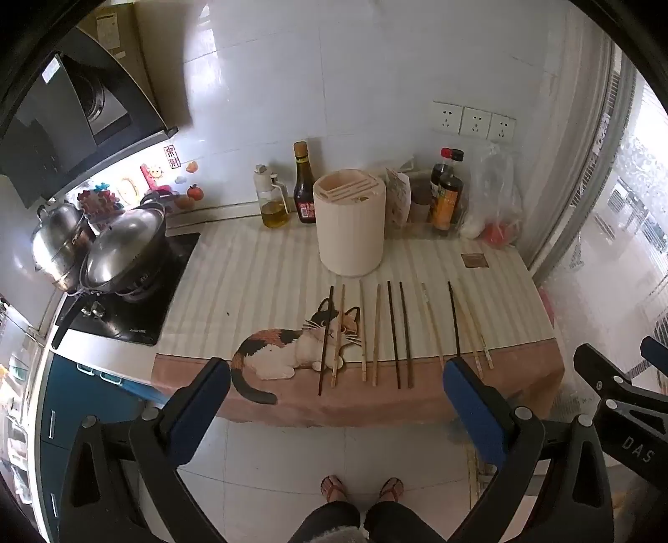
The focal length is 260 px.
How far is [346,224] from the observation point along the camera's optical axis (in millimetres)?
405

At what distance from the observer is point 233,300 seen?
1.656ft

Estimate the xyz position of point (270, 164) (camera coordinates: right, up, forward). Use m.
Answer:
(-0.154, 0.275, 0.544)

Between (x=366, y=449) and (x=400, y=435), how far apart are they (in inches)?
5.86

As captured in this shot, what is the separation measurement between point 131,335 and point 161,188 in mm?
418

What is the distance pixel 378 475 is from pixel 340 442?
0.714 feet

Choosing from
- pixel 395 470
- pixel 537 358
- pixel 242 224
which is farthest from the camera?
pixel 395 470

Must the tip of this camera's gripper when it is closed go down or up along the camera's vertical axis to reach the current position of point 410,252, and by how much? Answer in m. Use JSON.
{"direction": "up", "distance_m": 0.099}

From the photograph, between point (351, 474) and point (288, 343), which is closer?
point (288, 343)

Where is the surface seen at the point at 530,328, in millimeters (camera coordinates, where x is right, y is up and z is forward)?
(415, -101, 422)

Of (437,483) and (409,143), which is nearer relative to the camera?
(409,143)

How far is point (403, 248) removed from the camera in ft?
1.839

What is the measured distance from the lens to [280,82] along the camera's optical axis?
390 millimetres

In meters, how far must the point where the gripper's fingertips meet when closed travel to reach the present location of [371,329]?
0.333

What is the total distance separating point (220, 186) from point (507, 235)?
2.418ft

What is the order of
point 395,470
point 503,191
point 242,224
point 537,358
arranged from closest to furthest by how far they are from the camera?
point 537,358 < point 503,191 < point 242,224 < point 395,470

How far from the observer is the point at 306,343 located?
1.456 ft

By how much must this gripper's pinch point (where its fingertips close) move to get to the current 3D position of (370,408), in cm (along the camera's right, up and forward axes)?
(5.7, -17.6, 25.3)

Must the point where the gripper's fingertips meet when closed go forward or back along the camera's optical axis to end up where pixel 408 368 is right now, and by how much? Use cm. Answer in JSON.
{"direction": "forward", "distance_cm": 27.5}

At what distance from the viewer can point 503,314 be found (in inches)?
17.66

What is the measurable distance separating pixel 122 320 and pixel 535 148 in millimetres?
1116

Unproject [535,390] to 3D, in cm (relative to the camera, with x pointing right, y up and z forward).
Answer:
(42.5, -23.2, 38.4)

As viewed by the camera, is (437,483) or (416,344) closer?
(416,344)

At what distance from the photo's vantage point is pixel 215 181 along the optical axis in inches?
22.79

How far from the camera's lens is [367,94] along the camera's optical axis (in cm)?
40.3

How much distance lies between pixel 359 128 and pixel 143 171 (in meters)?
0.596

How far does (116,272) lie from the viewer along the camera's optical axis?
17.31 inches
